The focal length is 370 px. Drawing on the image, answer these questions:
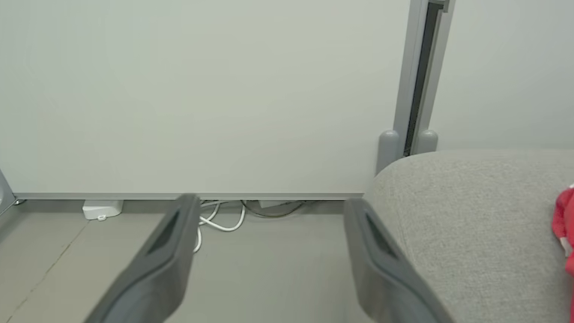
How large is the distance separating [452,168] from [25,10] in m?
0.794

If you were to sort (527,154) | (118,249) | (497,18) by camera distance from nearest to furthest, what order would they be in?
(527,154) → (497,18) → (118,249)

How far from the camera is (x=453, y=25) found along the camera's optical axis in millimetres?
666

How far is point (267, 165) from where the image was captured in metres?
0.840

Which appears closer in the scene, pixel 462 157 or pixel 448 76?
pixel 462 157

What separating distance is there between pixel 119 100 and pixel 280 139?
351 mm

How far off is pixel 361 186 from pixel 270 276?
292 millimetres

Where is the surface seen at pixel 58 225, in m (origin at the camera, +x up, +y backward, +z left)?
(-0.167, -0.916, 0.594)

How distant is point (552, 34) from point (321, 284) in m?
0.625

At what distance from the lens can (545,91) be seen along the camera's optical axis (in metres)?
0.716

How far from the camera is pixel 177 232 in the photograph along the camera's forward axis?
88mm

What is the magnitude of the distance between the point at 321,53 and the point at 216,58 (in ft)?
0.659

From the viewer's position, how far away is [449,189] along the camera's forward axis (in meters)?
0.400

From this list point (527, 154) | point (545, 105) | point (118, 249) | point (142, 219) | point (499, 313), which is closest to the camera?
point (499, 313)

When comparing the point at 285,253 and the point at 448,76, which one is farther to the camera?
the point at 285,253

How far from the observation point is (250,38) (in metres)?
0.696

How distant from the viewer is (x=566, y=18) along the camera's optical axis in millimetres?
645

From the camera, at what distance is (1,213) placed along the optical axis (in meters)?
0.888

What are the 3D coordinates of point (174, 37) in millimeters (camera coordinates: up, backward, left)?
(235, -700, 214)

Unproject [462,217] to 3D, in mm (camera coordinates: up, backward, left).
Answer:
(-55, -356, -170)

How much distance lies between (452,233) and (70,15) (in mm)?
745

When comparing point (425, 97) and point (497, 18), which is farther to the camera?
point (425, 97)

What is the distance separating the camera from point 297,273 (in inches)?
30.04
